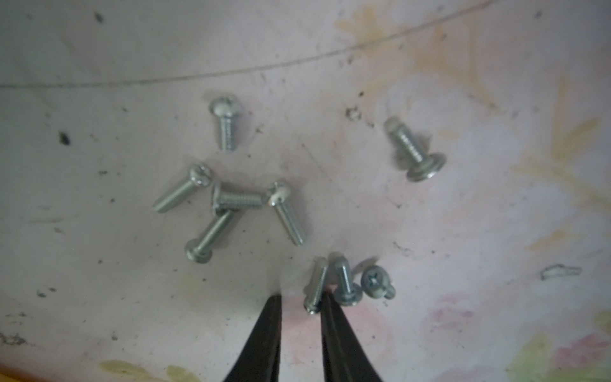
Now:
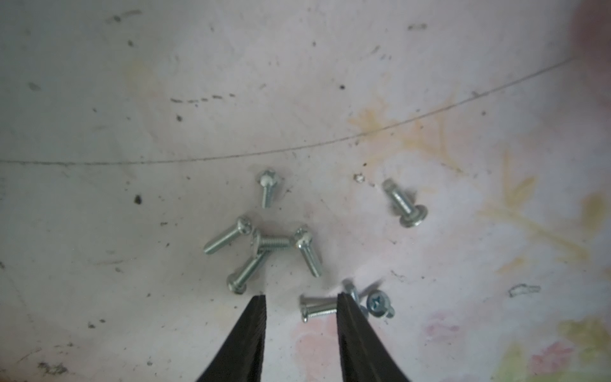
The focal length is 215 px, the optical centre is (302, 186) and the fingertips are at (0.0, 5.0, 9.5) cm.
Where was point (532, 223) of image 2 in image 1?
[583, 186]
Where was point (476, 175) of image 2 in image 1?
[517, 114]
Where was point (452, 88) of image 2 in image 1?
out of view
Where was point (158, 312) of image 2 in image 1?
[114, 282]
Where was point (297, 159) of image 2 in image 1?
[267, 84]
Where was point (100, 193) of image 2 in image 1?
[13, 128]
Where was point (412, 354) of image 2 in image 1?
[414, 341]
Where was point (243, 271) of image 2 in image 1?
[205, 235]
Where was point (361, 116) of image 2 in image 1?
[356, 18]
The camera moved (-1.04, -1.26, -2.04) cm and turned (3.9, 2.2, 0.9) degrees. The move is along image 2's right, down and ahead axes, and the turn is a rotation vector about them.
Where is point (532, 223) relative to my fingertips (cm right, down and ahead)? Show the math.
Same point in image 1: (583, 186)
Lens distortion: small
Without the rotation = (583, 186) rotated by (-3.9, -2.2, -0.9) degrees = (562, 196)
Shift in x = 562 - 532 = 30 px
Pixels from centre = 562 - 302 = 260 px
Depth = (focal length * move right - pixels from centre * move ahead) / shift = (215 * (-1.04) - 260 * (-2.04)) / 30 = (-223.6 - (-530.4)) / 30 = 306.8 / 30 = 10.2 cm
Right of the camera = (x - centre x) * depth / focal length = (532 - 302) * 10.2 / 215 = 10.9 cm
Down from the camera = (y - centre y) * depth / focal length = (223 - 186) * 10.2 / 215 = 1.8 cm
Offset = (right, down, depth) - fingertips = (10.9, 1.8, 10.2) - (0.0, 5.0, 9.5) = (10.9, -3.2, 0.7) cm
Between the fingers? no
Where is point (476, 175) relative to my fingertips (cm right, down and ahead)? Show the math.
Same point in image 1: (517, 114)
Lens distortion: small
Without the rotation = (517, 114) rotated by (-3.9, -2.2, -0.9) degrees = (496, 129)
Shift in y = 129 - 175 = -46 px
Pixels from centre = 129 - 186 = -57 px
Depth = (focal length * move down - pixels from centre * move ahead) / shift = (215 * (-1.26) - (-57) * (-2.04)) / (-46) = (-270.9 - 116.28) / (-46) = -387.18 / (-46) = 8.4 cm
Right of the camera = (x - centre x) * depth / focal length = (476 - 302) * 8.4 / 215 = 6.8 cm
Down from the camera = (y - centre y) * depth / focal length = (175 - 186) * 8.4 / 215 = -0.4 cm
Offset = (right, down, depth) - fingertips = (6.8, -0.4, 8.4) - (0.0, 5.0, 9.5) = (6.8, -5.4, -1.1) cm
Between the fingers? no
